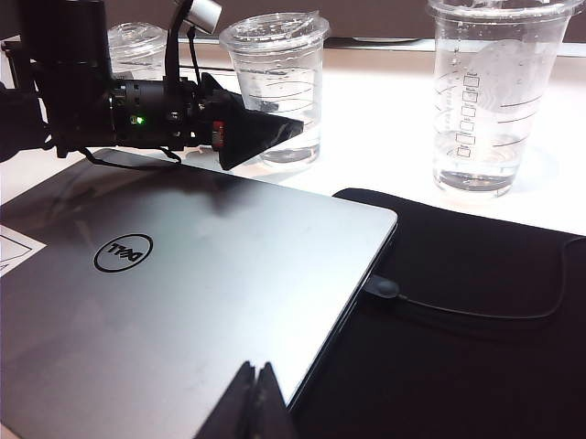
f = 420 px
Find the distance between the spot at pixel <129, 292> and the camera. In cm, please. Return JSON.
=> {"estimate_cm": 26.1}
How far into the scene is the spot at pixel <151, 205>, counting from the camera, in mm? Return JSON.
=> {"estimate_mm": 341}
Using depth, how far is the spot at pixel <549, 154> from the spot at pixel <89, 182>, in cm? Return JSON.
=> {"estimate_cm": 42.7}
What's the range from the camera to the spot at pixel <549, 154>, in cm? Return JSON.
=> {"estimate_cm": 39.1}
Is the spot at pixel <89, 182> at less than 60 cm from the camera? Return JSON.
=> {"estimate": true}
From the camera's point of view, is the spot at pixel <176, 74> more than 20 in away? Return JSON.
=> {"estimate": false}
